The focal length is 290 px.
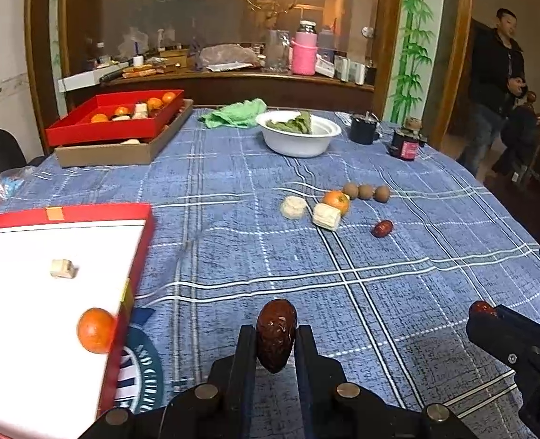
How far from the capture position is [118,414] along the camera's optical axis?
0.191ft

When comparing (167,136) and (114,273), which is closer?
(114,273)

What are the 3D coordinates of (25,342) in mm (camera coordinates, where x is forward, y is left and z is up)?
(167, 212, -95)

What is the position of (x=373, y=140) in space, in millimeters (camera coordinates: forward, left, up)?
(624, -236, 186)

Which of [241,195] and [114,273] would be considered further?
[241,195]

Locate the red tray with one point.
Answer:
(135, 238)

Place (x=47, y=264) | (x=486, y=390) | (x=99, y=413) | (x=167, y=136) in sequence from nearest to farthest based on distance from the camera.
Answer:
(x=99, y=413) < (x=486, y=390) < (x=47, y=264) < (x=167, y=136)

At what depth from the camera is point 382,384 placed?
0.179 metres

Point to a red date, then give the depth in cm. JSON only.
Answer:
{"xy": [275, 335], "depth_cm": 11.0}

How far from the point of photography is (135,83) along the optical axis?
867mm

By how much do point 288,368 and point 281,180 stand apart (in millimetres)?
274

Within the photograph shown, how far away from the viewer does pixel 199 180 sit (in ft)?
1.327

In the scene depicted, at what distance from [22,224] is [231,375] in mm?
383

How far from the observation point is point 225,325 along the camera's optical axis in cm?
21.7

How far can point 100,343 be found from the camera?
0.552ft

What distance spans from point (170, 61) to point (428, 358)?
1.149 metres

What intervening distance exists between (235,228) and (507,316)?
0.263m

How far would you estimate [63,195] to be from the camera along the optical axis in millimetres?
367

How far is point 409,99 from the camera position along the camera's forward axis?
97.7 centimetres
